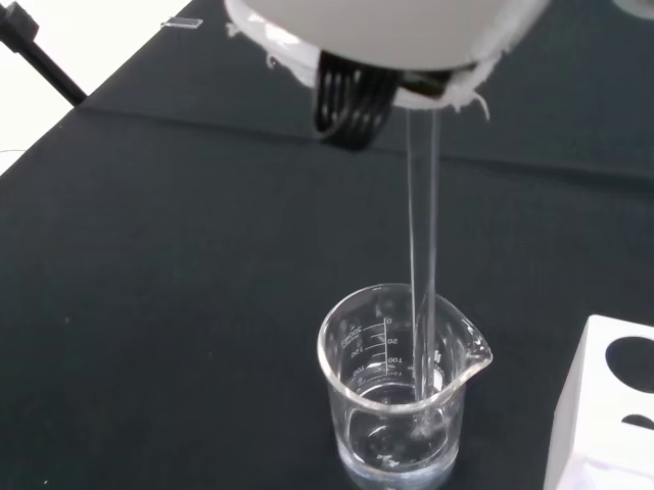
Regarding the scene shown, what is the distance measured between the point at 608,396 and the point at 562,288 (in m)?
0.156

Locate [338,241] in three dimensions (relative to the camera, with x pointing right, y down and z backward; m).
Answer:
(0.006, -0.003, -0.451)

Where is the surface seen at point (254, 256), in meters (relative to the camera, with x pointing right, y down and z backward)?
(-0.054, 0.008, -0.448)

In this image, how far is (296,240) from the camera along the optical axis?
45.5 cm

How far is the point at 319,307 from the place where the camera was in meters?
0.410

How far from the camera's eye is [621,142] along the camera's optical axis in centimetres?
50.1

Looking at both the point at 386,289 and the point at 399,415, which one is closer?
the point at 399,415

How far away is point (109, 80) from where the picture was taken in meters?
0.643

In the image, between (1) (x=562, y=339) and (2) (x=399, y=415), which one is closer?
(2) (x=399, y=415)

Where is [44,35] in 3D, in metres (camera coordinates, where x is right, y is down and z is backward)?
(-0.287, -0.212, -0.633)

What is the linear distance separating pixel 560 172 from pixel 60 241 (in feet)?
1.262

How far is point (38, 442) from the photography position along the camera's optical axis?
0.359 metres

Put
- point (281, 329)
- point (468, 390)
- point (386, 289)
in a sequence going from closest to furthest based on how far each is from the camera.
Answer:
point (386, 289), point (468, 390), point (281, 329)

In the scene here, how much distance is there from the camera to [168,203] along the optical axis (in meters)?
0.498

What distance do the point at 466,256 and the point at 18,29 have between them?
0.460 meters

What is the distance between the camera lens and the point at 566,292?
1.316ft

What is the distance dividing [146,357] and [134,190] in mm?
172

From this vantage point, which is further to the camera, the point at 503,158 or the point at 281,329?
the point at 503,158

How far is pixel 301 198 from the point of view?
0.488m

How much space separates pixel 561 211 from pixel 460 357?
0.216 m

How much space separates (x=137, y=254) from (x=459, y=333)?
269mm

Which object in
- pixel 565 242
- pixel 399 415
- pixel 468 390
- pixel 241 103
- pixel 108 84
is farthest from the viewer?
pixel 108 84

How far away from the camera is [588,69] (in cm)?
57.8
